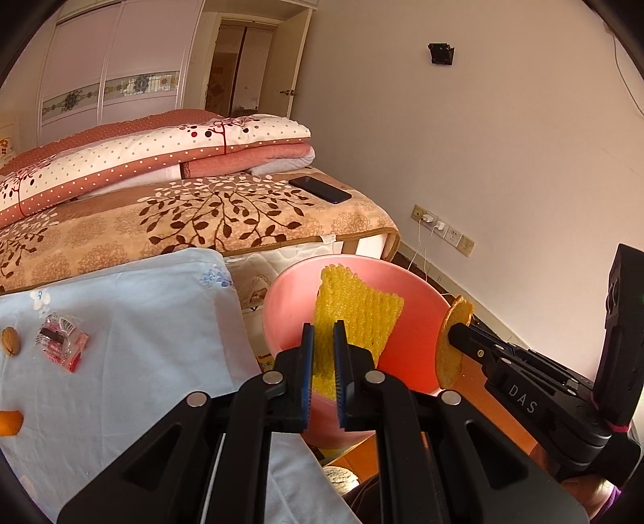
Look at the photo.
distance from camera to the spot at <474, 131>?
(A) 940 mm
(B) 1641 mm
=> (A) 940 mm
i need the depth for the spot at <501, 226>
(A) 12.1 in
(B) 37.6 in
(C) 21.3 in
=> (B) 37.6 in
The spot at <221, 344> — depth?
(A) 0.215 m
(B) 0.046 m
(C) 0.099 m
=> (A) 0.215 m
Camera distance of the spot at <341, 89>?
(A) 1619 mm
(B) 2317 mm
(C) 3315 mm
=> (A) 1619 mm
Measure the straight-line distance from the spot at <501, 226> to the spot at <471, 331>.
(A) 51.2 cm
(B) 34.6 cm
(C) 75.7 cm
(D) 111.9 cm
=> (D) 111.9 cm
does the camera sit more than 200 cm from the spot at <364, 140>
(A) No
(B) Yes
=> (A) No
